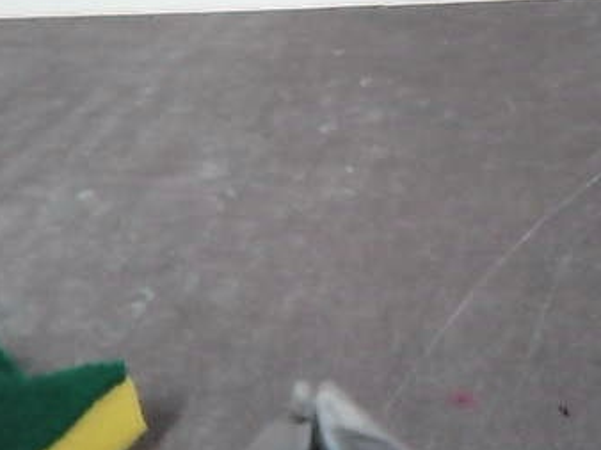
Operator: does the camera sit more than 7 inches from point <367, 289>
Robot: yes
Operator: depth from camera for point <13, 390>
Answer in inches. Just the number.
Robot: 11.1
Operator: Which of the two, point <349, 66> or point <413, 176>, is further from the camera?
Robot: point <349, 66>
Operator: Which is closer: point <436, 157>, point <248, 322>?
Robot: point <248, 322>
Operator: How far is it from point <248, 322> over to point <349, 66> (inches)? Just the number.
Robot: 13.0
